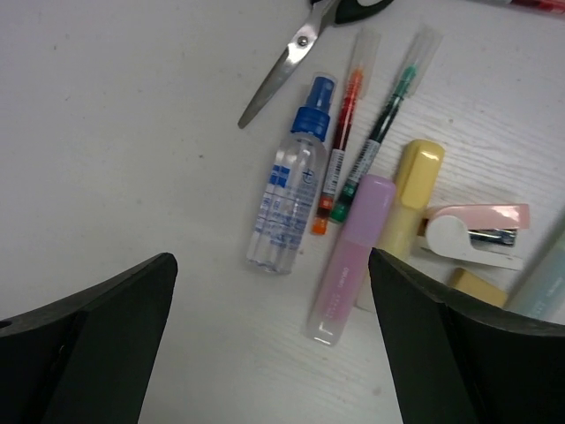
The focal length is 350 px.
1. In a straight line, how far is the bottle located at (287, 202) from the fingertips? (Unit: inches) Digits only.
3.0
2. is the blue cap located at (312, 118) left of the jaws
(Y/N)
N
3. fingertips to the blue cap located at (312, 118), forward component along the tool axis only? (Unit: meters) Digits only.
0.105
